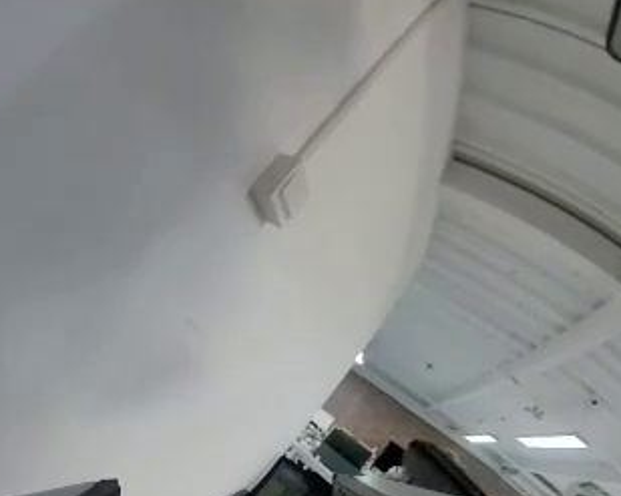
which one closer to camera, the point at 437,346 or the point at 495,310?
the point at 495,310

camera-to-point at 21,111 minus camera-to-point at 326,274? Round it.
roughly -0.7 m

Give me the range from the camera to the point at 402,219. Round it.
roughly 1.4 m

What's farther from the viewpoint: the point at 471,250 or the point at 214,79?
the point at 471,250

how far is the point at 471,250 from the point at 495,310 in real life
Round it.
roughly 0.7 m

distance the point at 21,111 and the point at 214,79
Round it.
roughly 0.2 m

